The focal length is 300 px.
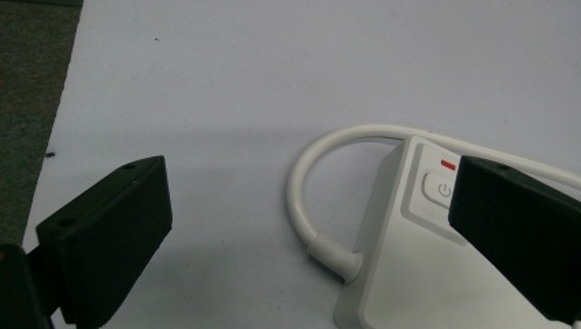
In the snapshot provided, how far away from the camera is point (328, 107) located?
0.546 feet

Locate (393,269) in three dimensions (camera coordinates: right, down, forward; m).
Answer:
(0.038, 0.038, 0.108)

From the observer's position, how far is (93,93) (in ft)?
0.472

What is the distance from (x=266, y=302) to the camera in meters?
0.118

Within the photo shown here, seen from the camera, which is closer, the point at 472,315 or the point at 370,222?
the point at 472,315

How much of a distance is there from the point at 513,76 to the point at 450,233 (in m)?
0.160

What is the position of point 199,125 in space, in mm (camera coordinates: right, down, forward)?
(-45, -19, 147)

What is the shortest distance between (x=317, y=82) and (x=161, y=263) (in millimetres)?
123

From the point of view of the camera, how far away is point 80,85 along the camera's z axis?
14.5 cm

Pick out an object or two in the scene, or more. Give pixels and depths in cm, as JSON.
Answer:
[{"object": "grey power button", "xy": [439, 188], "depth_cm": 12.3}]

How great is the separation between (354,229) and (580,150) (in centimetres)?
16.7

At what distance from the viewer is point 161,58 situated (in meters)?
0.160

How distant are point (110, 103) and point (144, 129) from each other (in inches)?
0.89

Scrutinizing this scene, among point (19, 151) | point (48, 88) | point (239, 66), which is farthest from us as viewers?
point (48, 88)

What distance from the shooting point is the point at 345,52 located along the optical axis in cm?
18.8

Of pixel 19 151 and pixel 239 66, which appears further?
pixel 19 151

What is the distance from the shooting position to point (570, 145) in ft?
0.617

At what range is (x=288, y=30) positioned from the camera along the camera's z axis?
0.613 ft
